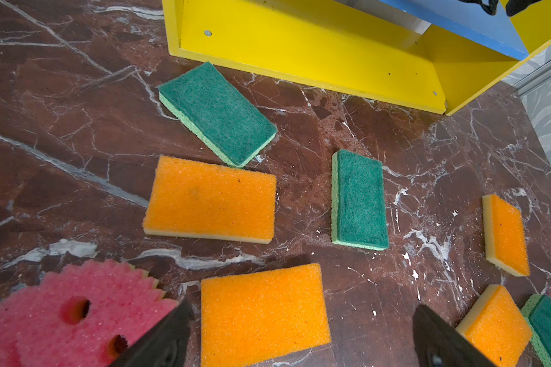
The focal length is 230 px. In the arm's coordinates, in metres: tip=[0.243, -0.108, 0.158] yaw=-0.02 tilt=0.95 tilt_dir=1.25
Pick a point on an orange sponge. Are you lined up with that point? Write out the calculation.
Orange sponge: pixel (264, 318)
Where the gripper would land if lowered vertically: (241, 310)
Gap right in the picture ≈ 0.021 m
Gap up in the picture ≈ -0.007 m
Picture right, in the arm's axes = (cos(yaw), sin(yaw)) = (cos(-0.02), sin(-0.02)) = (1.000, -0.020)
Picture up, in the arm's axes = (-sin(yaw), cos(yaw)) = (0.020, 1.000)
Move = gap right × picture right + gap up × picture up = 0.021 × (1.000, -0.020) + (-0.007) × (0.020, 1.000) = (0.021, -0.007) m
New position = tip + move = (0.243, -0.108) + (0.021, -0.007) = (0.264, -0.115) m
Distance to move = √(0.021² + (-0.007)²) = 0.022 m
Lined up (within 0.02 m)? 0.022 ≥ 0.02, so no
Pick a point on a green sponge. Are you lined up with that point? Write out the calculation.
Green sponge: pixel (213, 110)
Where the gripper would land if lowered vertically: (241, 310)
Gap right in the picture ≈ -0.050 m
Gap up in the picture ≈ 0.192 m
Picture right, in the arm's axes = (cos(yaw), sin(yaw)) = (cos(-0.02), sin(-0.02)) = (1.000, -0.020)
Picture up, in the arm's axes = (-sin(yaw), cos(yaw)) = (0.020, 1.000)
Move = gap right × picture right + gap up × picture up = -0.050 × (1.000, -0.020) + 0.192 × (0.020, 1.000) = (-0.046, 0.193) m
New position = tip + move = (0.243, -0.108) + (-0.046, 0.193) = (0.197, 0.085) m
Distance to move = √((-0.046)² + 0.193²) = 0.198 m
Lined up (within 0.02 m)? 0.198 ≥ 0.02, so no
